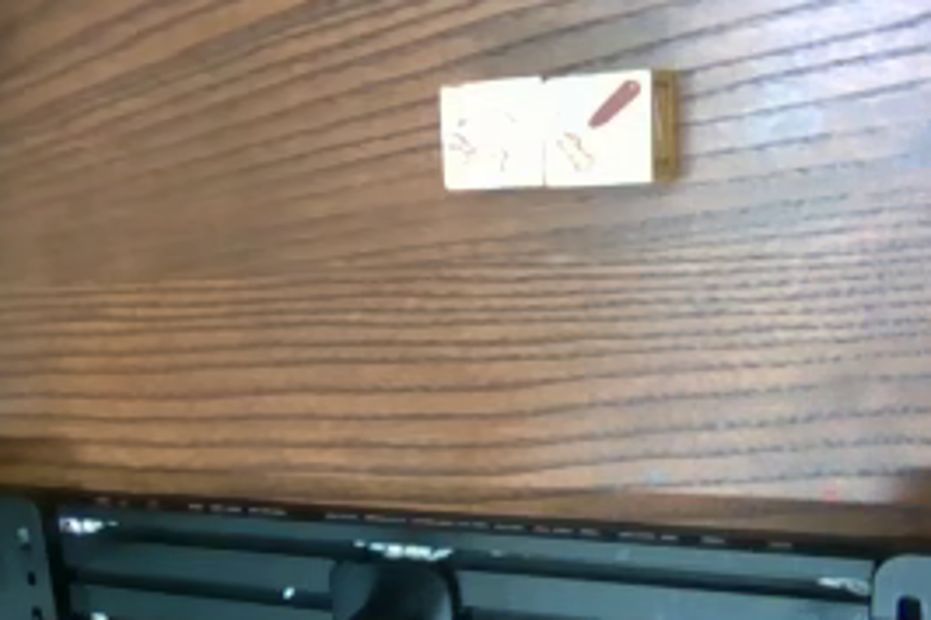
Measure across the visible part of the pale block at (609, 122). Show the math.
True size: about 2.9 cm
Edges: (608, 75), (612, 184)
Apparent size = sqrt((612 - 608)^2 + (184 - 75)^2) = 109 px
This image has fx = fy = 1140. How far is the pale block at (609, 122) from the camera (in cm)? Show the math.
Distance = focal length * true size / apparent size = 1140 * 2.9 / 109 = 30.3 cm
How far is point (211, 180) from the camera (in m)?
0.407
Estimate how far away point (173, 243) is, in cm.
42.1
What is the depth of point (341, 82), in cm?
37.4
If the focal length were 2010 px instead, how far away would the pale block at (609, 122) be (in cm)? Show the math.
Distance = focal length * true size / apparent size = 2010 * 2.9 / 109 = 53.5 cm
